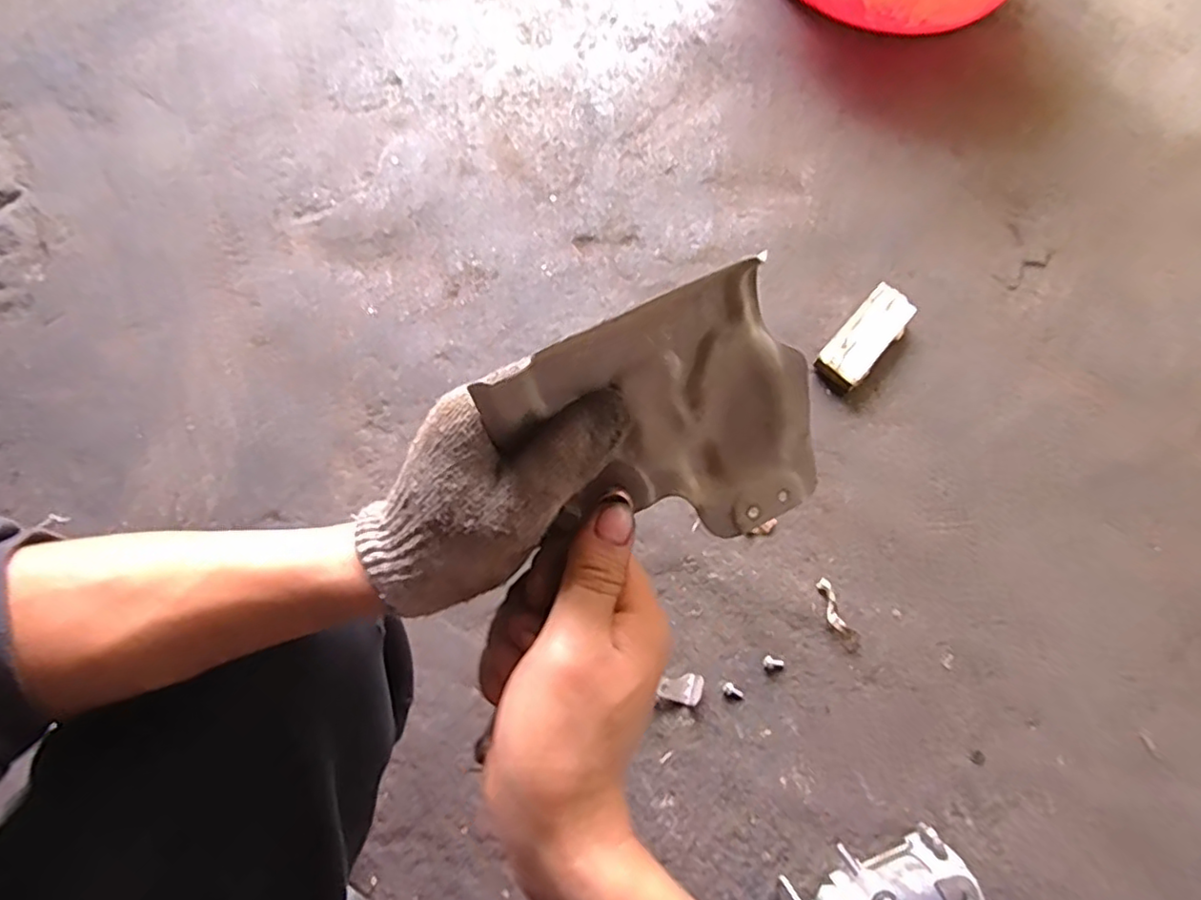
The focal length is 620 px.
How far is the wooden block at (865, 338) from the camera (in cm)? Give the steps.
Edges: (904, 295), (827, 382)
Physical size ~ 15.5 cm
Size in the image = sqrt((904 - 827)**2 + (382 - 295)**2) = 116 px
Depth = focal length * physical size / size in the image = 620 * 15.5 / 116 = 82.8 cm
